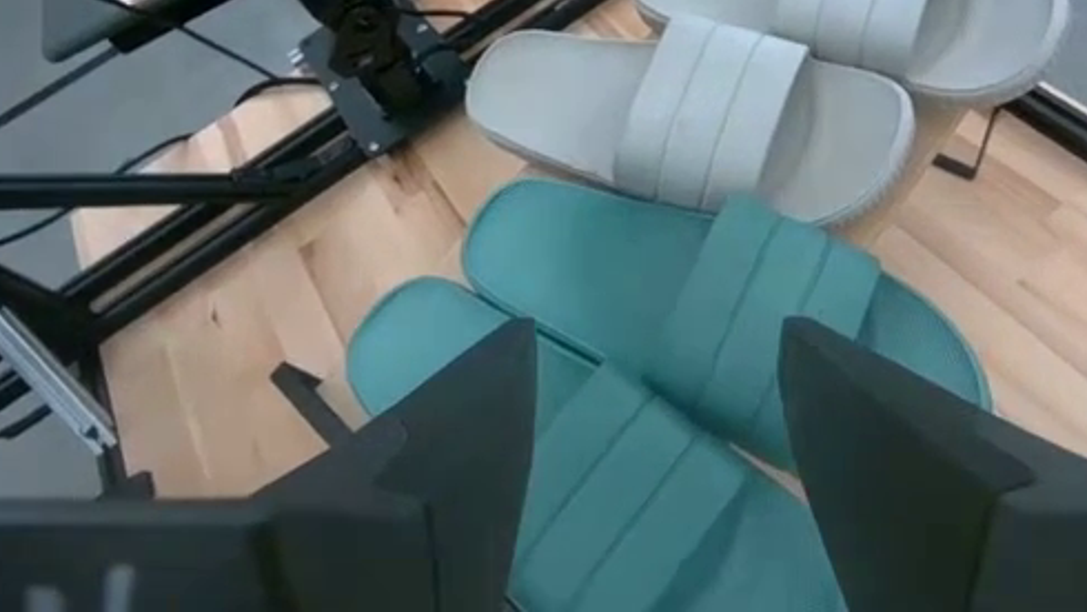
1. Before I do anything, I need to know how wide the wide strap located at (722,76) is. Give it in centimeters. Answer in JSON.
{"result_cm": 7.1}
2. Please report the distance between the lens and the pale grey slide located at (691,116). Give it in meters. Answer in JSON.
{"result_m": 0.356}
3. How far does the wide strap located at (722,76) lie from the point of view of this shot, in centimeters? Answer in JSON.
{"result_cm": 35.8}
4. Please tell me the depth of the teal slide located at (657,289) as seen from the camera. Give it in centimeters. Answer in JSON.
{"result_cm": 34.7}
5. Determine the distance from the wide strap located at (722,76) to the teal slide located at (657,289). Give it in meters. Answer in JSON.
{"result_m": 0.110}
